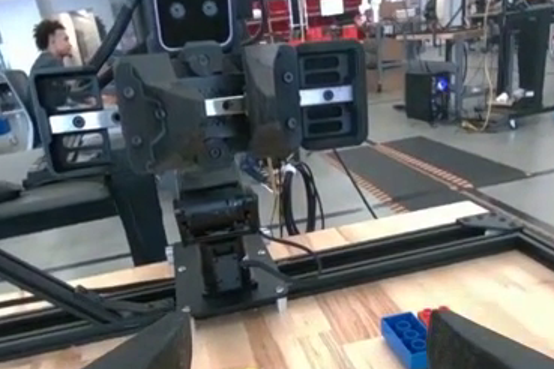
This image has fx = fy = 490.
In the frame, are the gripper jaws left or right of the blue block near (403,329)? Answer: left
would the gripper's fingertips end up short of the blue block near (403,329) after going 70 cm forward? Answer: No.
